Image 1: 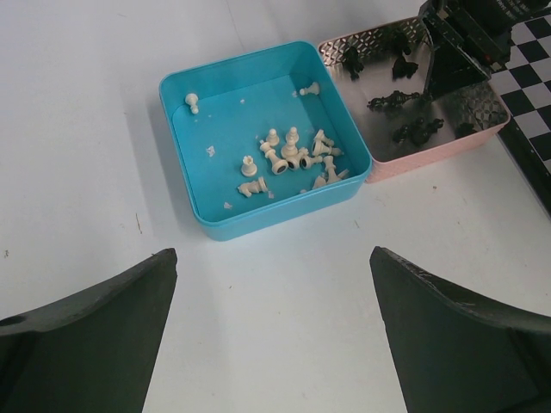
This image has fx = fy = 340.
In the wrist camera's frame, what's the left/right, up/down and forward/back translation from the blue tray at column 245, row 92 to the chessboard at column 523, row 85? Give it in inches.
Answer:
right: 13.8 in, up: 0.3 in, back: 0.2 in
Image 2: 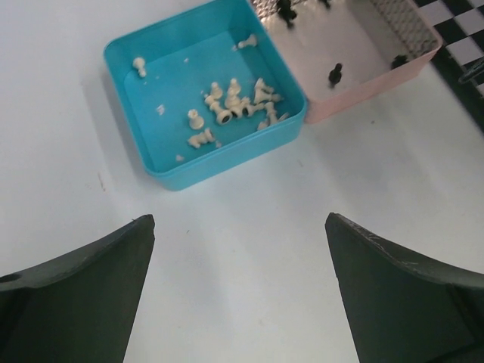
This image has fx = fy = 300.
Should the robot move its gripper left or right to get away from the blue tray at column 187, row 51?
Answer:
right
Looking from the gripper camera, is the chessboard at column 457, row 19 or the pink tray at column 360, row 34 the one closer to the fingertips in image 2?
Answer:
the pink tray
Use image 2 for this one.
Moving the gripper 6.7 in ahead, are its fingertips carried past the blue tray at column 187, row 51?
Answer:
no
